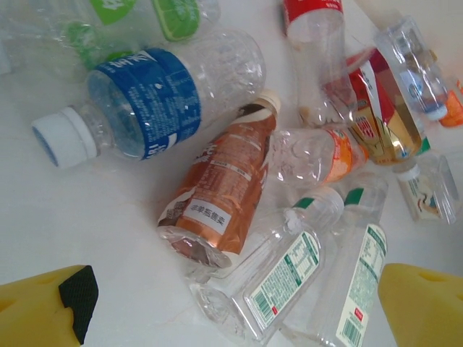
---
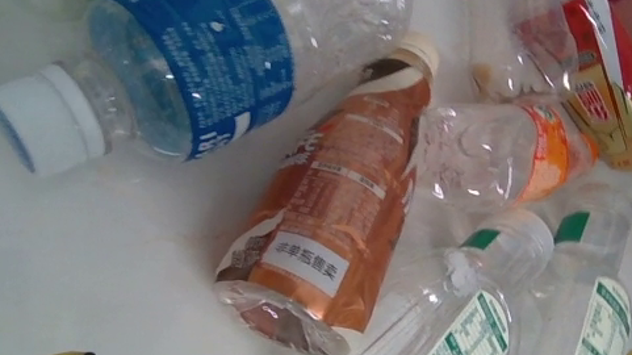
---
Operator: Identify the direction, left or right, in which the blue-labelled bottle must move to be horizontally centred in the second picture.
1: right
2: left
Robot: 1
